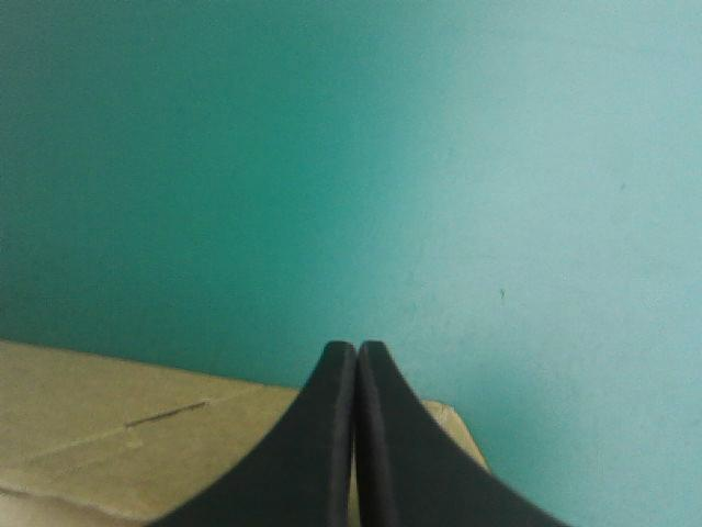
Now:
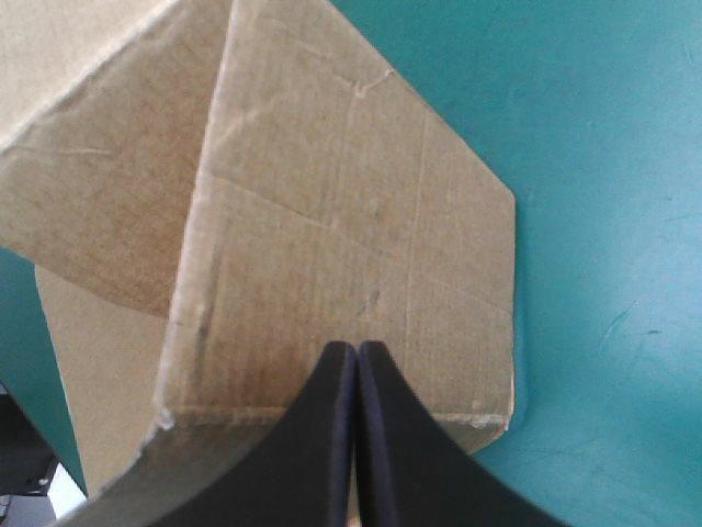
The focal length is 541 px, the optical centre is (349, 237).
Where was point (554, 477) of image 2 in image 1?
out of view
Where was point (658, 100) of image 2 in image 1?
out of view
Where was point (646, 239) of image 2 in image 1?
out of view
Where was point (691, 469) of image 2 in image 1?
out of view
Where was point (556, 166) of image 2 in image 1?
out of view
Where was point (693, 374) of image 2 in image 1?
out of view
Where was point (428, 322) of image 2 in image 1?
out of view
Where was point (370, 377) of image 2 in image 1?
on the gripper
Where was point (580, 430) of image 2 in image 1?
out of view
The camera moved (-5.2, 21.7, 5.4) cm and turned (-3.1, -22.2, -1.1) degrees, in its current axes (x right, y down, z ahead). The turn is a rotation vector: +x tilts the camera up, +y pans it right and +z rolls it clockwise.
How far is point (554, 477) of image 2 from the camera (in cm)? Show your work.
Same point in image 1: out of view, so can't triangulate
Depth by eye ≈ 22.4 cm
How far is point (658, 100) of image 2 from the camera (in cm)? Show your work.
Same point in image 1: out of view, so can't triangulate
Depth by eye ≈ 23.4 cm
